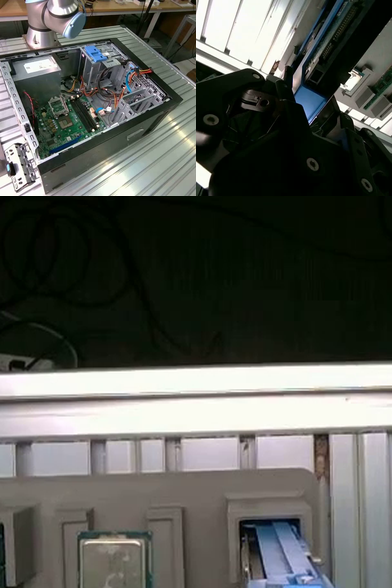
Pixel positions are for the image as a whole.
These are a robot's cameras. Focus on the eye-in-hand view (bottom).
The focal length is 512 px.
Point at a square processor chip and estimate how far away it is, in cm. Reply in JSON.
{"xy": [115, 569], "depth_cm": 25.1}
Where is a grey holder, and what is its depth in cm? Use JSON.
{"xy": [200, 494], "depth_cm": 26.5}
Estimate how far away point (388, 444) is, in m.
0.277
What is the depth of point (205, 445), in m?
0.272
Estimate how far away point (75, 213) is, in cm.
108.7
